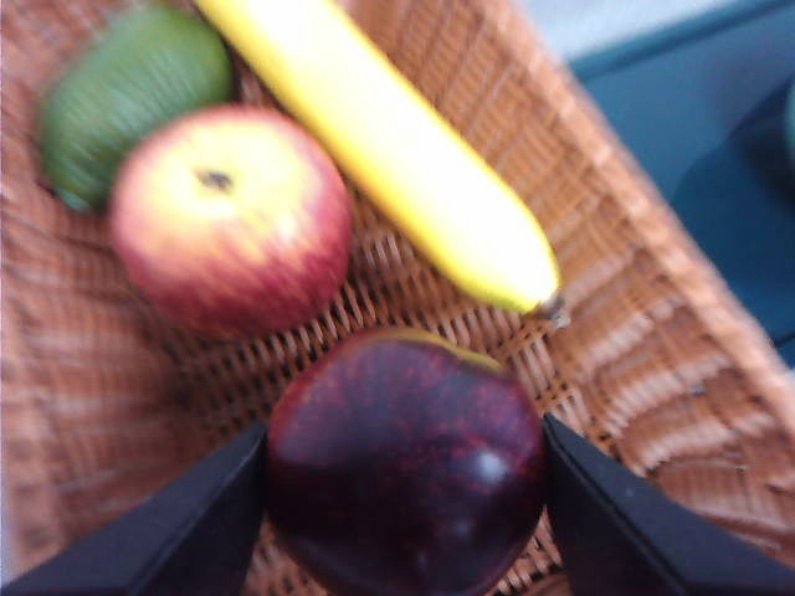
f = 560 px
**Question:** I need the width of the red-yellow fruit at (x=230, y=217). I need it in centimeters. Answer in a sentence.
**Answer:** To fit around the red-yellow fruit at (x=230, y=217), the fingers should spread 6.7 centimeters.

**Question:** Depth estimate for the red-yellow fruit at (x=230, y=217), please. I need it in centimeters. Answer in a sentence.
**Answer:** From the viewpoint of this photo, the red-yellow fruit at (x=230, y=217) is 15.3 centimeters away.

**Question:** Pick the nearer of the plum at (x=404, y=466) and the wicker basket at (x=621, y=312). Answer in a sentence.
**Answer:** Between the plum at (x=404, y=466) and the wicker basket at (x=621, y=312), the one closer to the camera is the plum.

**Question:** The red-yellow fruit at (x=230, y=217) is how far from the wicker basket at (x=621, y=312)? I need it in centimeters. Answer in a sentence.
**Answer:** Going straight from the wicker basket at (x=621, y=312) to the red-yellow fruit at (x=230, y=217) covers 12.2 centimeters.

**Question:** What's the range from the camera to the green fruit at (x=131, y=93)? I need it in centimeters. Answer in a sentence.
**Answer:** The estimated depth of the green fruit at (x=131, y=93) from the camera is 18.8 centimeters.

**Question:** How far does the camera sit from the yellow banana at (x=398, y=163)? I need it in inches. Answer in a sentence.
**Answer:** The camera is separated from the yellow banana at (x=398, y=163) by 7.6 inches.

